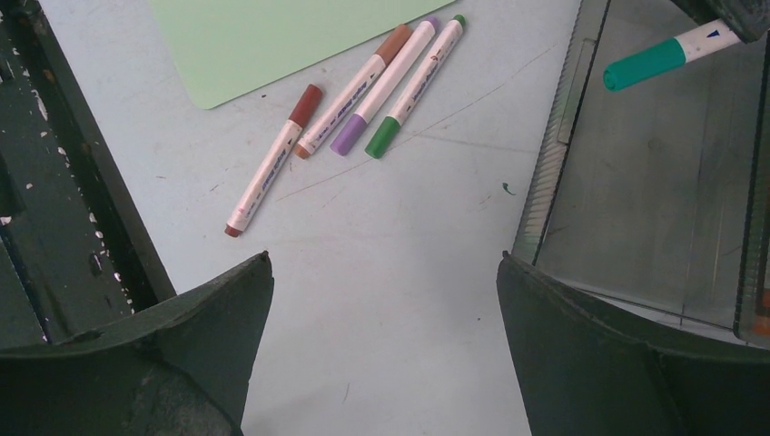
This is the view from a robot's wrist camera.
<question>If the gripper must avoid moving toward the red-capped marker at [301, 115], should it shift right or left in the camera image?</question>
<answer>right</answer>
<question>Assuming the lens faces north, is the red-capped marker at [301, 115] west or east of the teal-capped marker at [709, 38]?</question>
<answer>west</answer>
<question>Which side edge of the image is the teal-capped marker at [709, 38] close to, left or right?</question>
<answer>right</answer>
